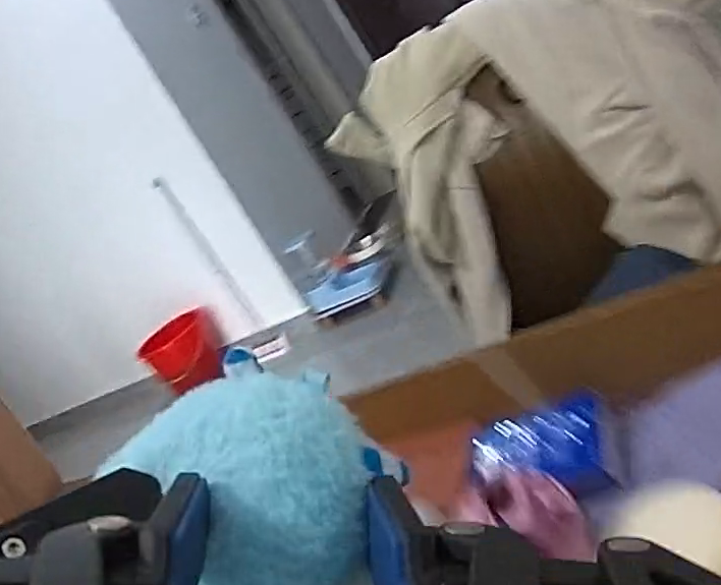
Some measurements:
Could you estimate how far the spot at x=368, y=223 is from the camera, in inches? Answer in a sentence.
In this image, the depth of the spot at x=368, y=223 is roughly 148.7 inches.

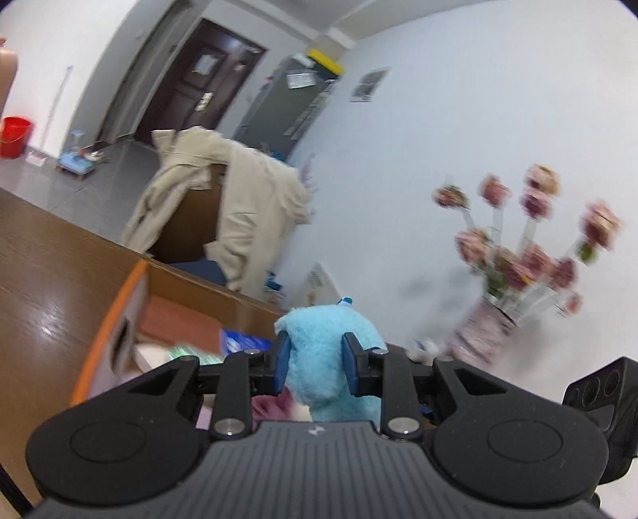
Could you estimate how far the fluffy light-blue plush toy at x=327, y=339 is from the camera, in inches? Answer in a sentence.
In this image, the depth of the fluffy light-blue plush toy at x=327, y=339 is roughly 6.1 inches.

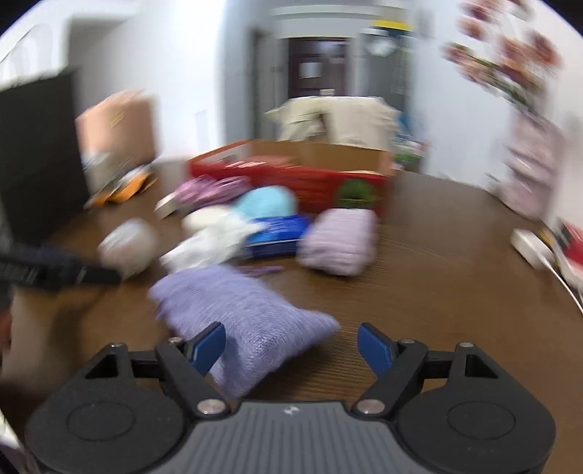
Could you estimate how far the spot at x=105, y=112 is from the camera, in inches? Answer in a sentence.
In this image, the depth of the spot at x=105, y=112 is roughly 21.2 inches.

